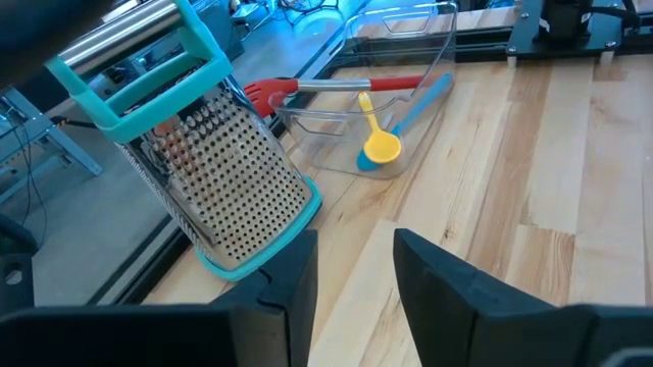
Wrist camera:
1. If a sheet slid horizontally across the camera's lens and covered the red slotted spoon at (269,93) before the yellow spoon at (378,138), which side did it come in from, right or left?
left
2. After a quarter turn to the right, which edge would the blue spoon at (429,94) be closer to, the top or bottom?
bottom
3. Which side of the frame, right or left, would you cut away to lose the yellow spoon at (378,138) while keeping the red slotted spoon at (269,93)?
right
